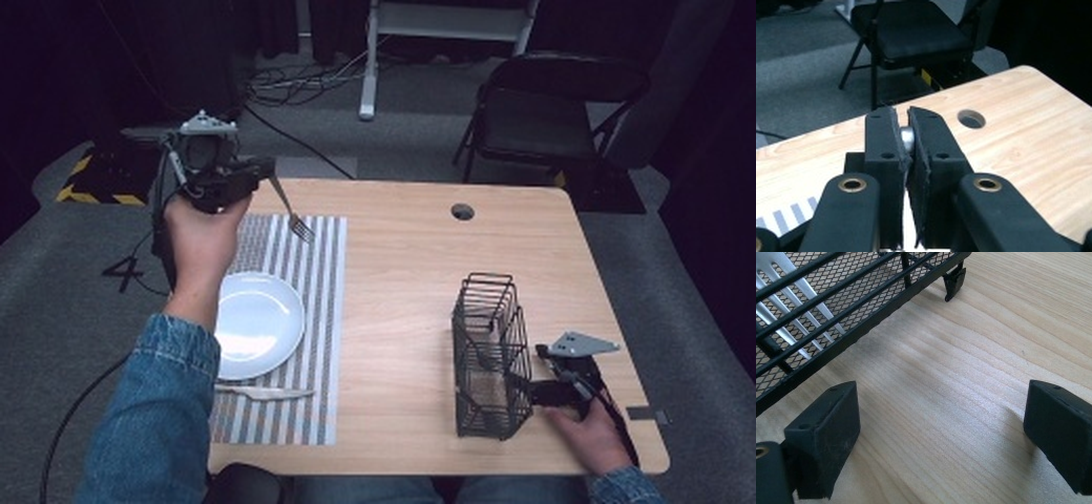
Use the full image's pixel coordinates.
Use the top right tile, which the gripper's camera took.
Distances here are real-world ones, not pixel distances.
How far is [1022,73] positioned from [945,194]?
68.0cm

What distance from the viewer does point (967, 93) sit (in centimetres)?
63.9

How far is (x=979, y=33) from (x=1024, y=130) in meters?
1.067

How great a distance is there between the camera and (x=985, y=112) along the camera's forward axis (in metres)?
0.605

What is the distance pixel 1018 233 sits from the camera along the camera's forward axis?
0.062 metres

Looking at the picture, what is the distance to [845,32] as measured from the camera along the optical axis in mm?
2051

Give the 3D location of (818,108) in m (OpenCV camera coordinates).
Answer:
(-0.506, -0.086, 1.501)

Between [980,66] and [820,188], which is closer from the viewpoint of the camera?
[820,188]

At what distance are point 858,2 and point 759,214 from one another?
2217 millimetres

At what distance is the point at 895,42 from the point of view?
117.5cm

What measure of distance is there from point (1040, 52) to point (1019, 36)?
0.471 feet

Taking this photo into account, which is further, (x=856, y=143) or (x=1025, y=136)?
(x=1025, y=136)

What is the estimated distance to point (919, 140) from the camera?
96 millimetres

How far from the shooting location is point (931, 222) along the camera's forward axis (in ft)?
0.294

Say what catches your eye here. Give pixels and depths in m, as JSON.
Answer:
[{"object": "fork handle", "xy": [907, 138], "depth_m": 0.103}]

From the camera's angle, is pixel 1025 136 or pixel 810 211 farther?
pixel 1025 136

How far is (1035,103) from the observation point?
0.654 metres

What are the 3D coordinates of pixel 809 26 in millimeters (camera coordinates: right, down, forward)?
(-735, -638, 2031)
